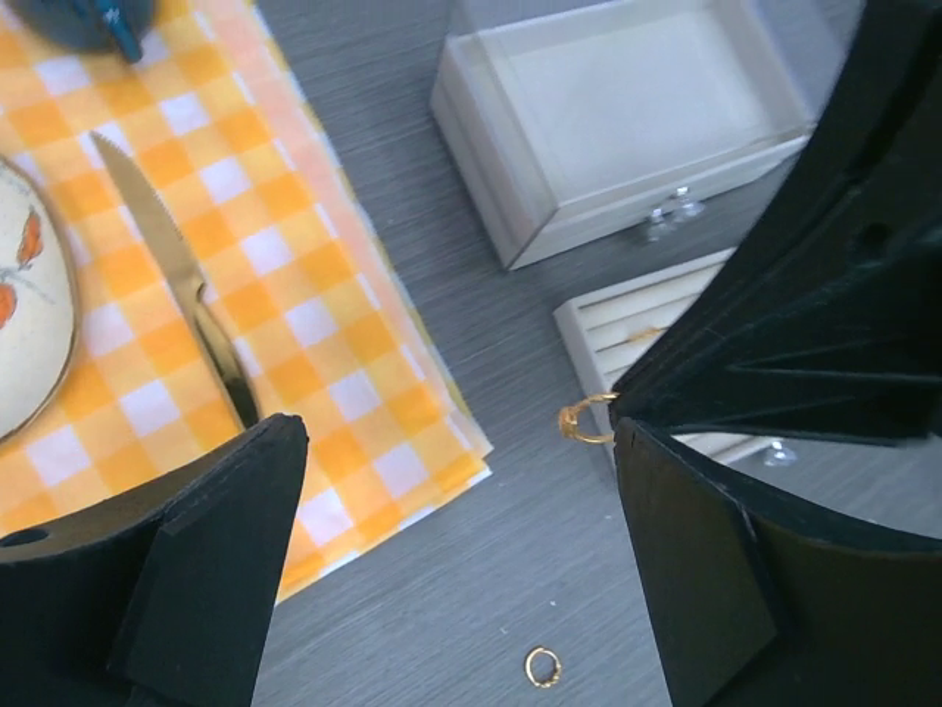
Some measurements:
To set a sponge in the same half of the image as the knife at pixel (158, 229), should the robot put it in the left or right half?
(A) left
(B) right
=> A
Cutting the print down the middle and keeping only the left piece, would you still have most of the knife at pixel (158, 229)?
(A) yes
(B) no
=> A
